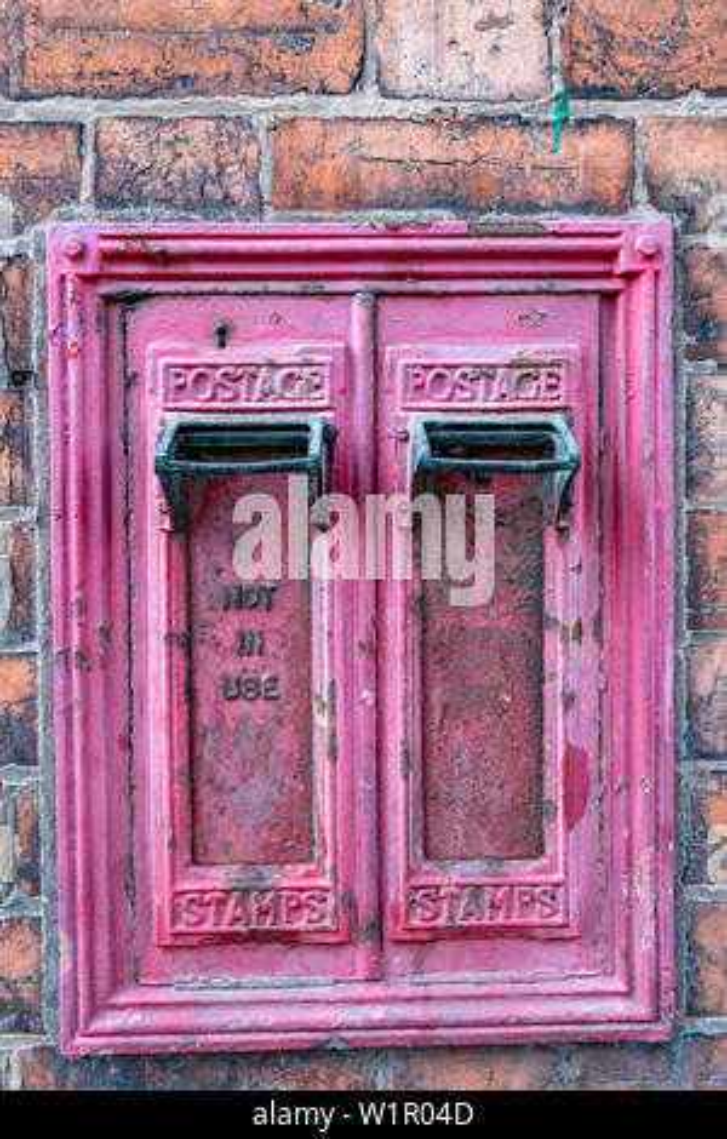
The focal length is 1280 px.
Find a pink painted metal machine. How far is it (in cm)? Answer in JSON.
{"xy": [362, 682], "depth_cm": 79.5}
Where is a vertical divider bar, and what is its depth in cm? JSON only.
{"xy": [364, 643], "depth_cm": 79.3}
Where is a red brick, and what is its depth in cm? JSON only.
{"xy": [199, 1072], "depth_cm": 81.4}
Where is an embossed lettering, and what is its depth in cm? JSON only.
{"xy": [485, 384], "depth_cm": 78.4}
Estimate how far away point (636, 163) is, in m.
0.79
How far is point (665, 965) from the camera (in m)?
0.80
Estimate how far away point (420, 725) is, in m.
0.80
